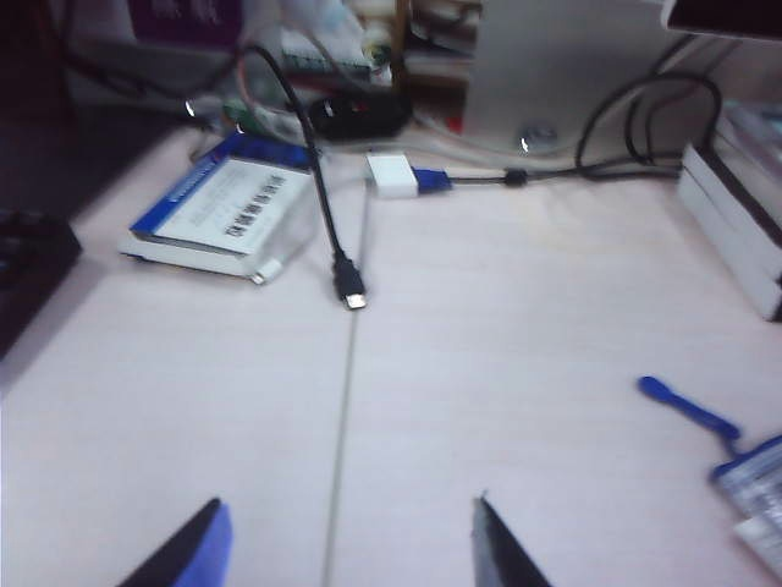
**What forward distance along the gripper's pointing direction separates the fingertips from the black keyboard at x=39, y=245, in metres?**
0.268 metres

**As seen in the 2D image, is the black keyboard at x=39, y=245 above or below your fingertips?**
above

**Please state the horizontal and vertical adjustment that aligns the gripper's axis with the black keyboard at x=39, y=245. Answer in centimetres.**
left: 23.0 centimetres, down: 6.9 centimetres

